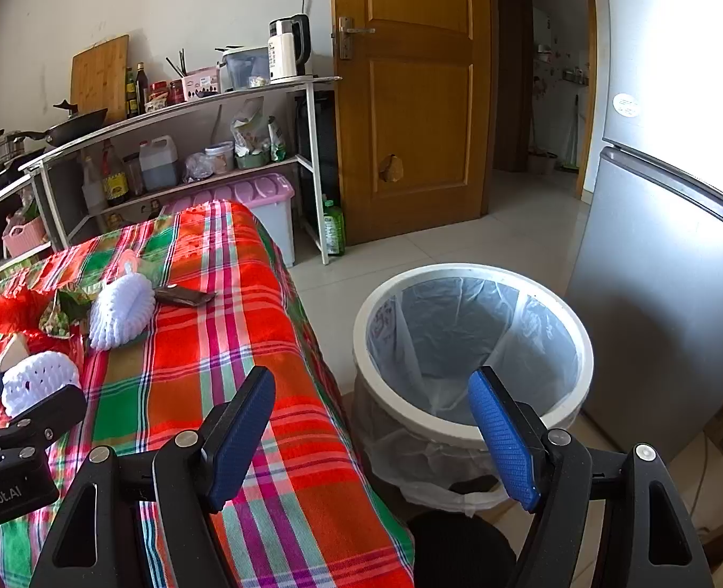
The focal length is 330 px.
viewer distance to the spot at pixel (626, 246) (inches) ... 18.5
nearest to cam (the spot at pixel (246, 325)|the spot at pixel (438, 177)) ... spot at pixel (246, 325)
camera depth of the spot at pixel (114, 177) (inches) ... 38.9
